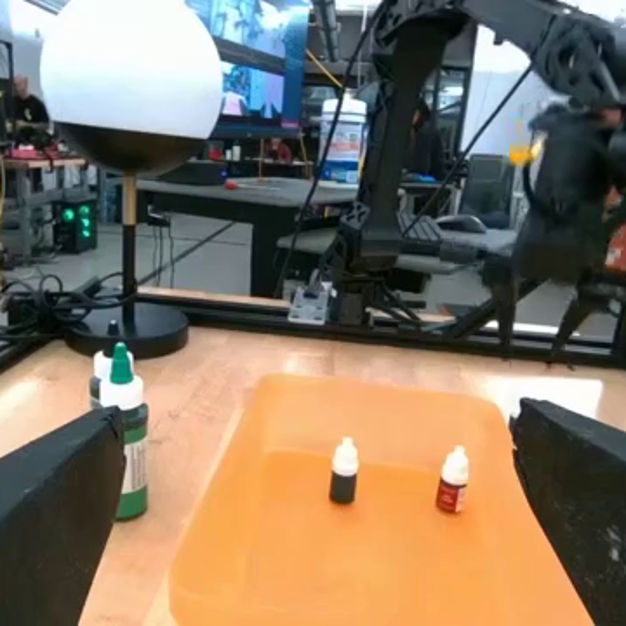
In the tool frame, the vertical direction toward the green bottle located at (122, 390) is down.
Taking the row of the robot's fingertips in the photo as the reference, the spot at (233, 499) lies below it.
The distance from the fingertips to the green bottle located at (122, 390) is 268 millimetres.
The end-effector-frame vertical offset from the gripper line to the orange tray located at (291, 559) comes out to 207 millimetres down.
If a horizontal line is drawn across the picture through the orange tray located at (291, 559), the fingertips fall above it.
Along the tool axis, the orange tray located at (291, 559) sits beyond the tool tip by 184 millimetres.
